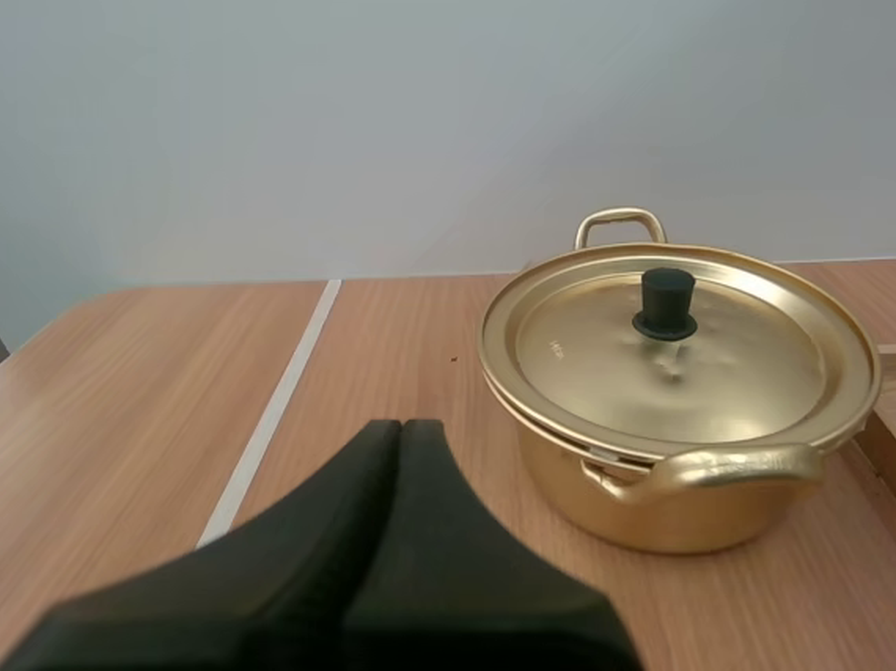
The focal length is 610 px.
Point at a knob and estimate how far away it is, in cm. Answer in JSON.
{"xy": [664, 318], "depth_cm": 26.6}
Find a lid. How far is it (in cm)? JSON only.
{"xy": [649, 352], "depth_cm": 26.0}
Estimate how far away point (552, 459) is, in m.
0.247
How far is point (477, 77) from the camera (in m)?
0.413
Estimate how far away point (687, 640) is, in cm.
22.6
